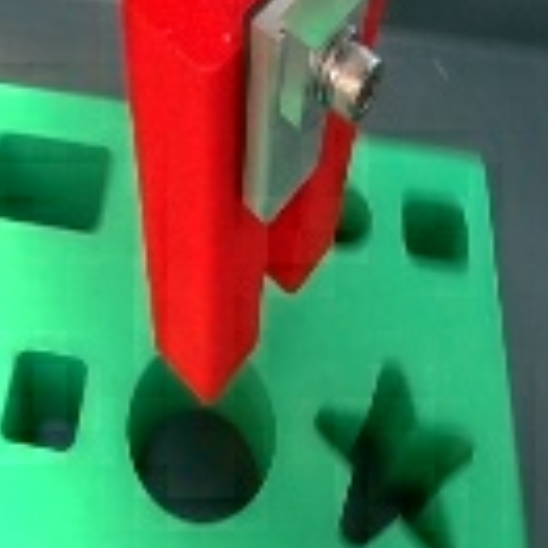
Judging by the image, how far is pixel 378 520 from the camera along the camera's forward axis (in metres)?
0.28

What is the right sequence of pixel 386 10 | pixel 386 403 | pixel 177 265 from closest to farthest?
pixel 177 265, pixel 386 403, pixel 386 10

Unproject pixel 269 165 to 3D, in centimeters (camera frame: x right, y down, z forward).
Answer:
(-0.1, -1.6, 12.8)

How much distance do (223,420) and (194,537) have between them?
0.07 metres

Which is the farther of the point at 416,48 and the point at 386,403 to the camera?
the point at 416,48

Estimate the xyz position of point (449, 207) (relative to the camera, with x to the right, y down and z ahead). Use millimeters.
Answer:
(74, -22, 291)

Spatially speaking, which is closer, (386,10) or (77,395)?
(77,395)

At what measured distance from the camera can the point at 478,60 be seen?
0.40 metres

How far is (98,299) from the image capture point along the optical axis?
0.810ft

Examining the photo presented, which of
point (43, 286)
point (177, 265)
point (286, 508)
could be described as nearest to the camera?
point (177, 265)

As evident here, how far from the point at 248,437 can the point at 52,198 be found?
0.12 metres

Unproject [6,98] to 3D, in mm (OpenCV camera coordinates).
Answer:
(-121, -60, 281)

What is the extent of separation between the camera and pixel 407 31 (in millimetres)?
399

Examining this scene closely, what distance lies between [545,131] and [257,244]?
27.7 cm

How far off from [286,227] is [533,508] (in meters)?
0.17

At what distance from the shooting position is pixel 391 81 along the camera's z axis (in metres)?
0.38

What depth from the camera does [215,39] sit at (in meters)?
0.11

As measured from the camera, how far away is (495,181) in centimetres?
36.3

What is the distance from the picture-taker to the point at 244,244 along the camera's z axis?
0.15m

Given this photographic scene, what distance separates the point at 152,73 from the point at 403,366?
159 millimetres

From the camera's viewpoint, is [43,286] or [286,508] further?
[43,286]

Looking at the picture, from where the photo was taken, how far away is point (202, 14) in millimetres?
116

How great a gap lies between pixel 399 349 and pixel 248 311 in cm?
9.8
